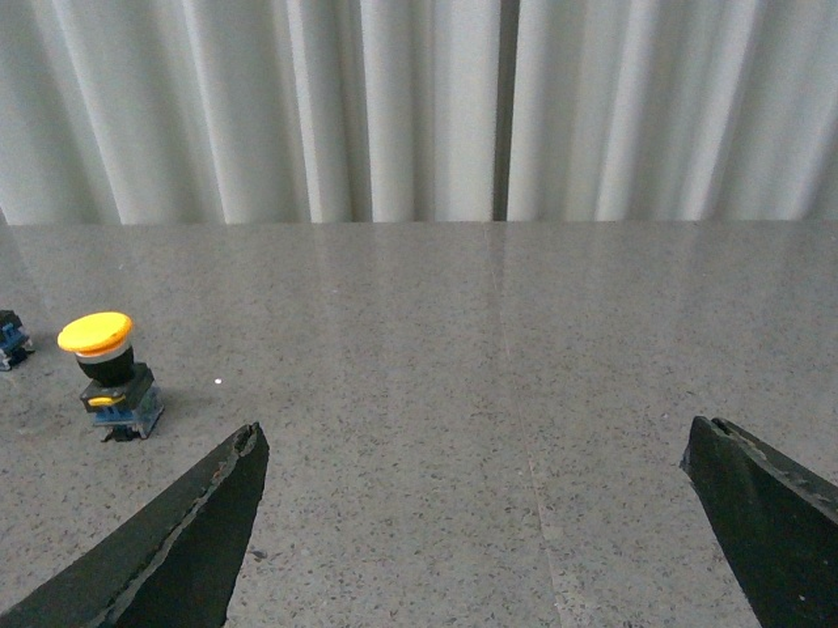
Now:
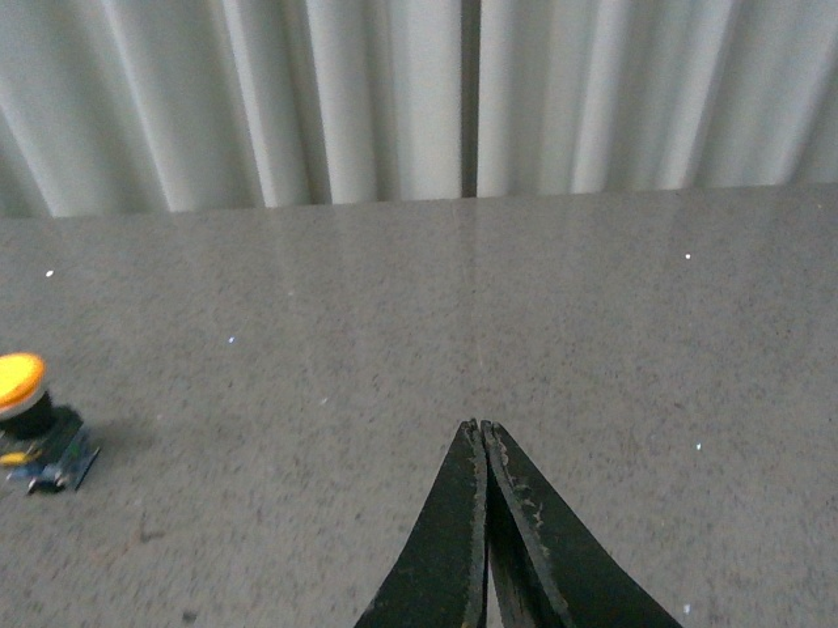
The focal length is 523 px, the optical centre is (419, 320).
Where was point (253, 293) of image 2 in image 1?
[301, 289]
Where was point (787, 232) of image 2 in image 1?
[802, 258]
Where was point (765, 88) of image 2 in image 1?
[779, 128]
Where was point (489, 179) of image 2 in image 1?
[518, 204]
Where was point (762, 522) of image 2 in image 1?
hidden
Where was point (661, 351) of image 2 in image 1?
[676, 349]
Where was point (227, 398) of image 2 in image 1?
[278, 369]
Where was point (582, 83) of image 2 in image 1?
[606, 118]
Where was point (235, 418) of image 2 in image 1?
[285, 384]
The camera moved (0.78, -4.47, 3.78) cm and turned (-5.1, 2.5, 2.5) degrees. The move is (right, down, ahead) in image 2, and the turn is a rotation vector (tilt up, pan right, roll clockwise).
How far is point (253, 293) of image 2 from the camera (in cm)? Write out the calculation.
Match in image 1: (301, 289)
Lens distortion: small
Corrected for the turn = (301, 289) rotated by (5.1, -2.5, -2.5) degrees = (273, 247)
Shift in y = 247 - 293 = -46 px
Pixels from centre = 247 - 320 = -73 px
Depth = (focal length * move down - pixels from centre * move ahead) / shift = (523 * (-4.47) - (-73) * 3.78) / (-46) = (-2337.81 - (-275.94)) / (-46) = -2061.87 / (-46) = 44.8 cm
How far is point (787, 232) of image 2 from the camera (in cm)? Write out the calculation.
Match in image 1: (802, 258)
Lens distortion: small
Corrected for the turn = (802, 258) rotated by (5.1, -2.5, -2.5) degrees = (770, 197)
Shift in y = 197 - 232 = -35 px
Pixels from centre = 197 - 320 = -123 px
Depth = (focal length * move down - pixels from centre * move ahead) / shift = (523 * (-4.47) - (-123) * 3.78) / (-35) = (-2337.81 - (-464.94)) / (-35) = -1872.87 / (-35) = 53.5 cm
